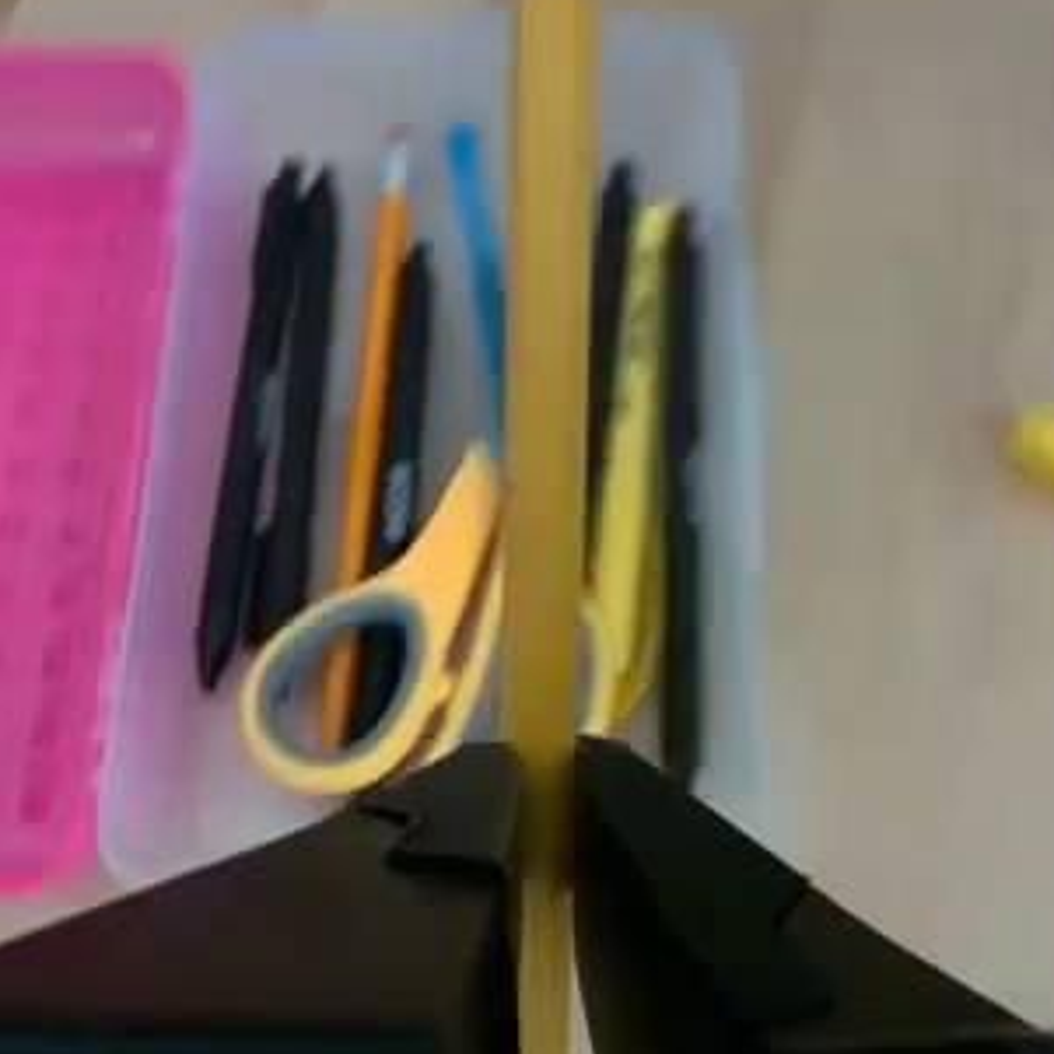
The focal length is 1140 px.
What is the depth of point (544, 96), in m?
0.095
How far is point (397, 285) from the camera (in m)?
0.288
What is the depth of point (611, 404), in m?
0.270
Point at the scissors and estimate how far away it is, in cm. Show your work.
Position in the image: (435, 597)
Endpoints: (351, 585), (475, 714)
Size in the image = sqrt((475 - 351)^2 + (714 - 585)^2) = 179 px
Real size ≈ 3.9 cm
Distance from the camera = focal length * real size / size in the image = 1140 * 3.9 / 179 = 24.8 cm
